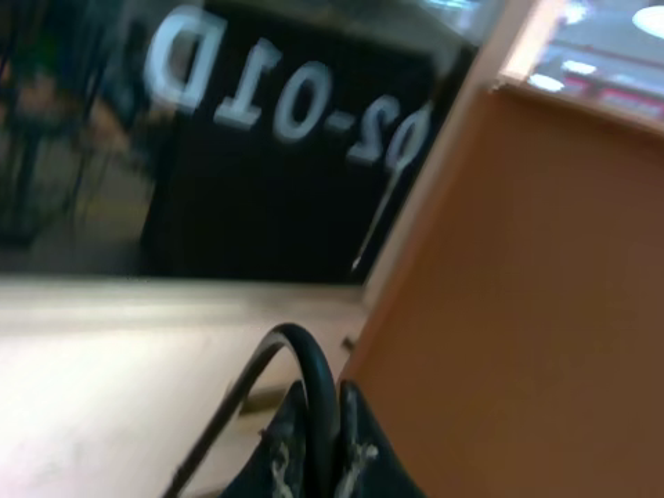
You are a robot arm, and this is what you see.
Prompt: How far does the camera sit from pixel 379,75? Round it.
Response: 60cm

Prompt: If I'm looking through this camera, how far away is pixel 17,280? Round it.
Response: 46cm

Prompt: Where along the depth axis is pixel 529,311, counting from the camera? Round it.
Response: 59cm

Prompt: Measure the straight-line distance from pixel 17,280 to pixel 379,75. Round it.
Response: 49cm

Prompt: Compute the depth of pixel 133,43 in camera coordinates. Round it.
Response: 41cm

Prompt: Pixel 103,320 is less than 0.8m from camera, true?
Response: Yes

